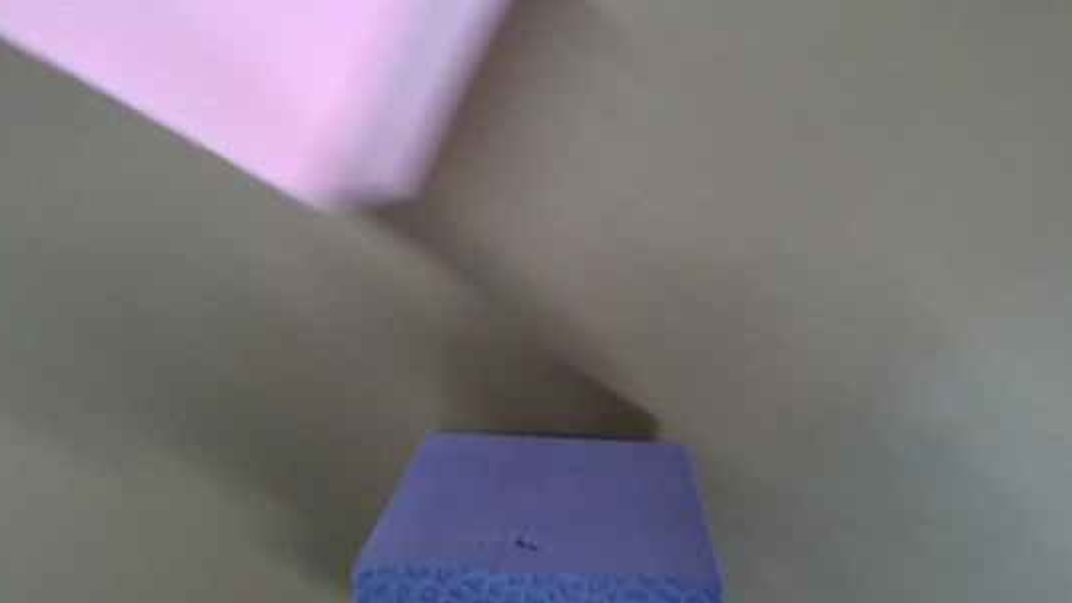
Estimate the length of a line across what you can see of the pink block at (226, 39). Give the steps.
True size ≈ 8.7 cm
Edge pixels: (4, 39), (488, 39)
Size in the image = 488 − 4 = 484 px
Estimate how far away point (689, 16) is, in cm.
16.7
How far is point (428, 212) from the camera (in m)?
0.176
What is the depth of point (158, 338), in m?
0.183
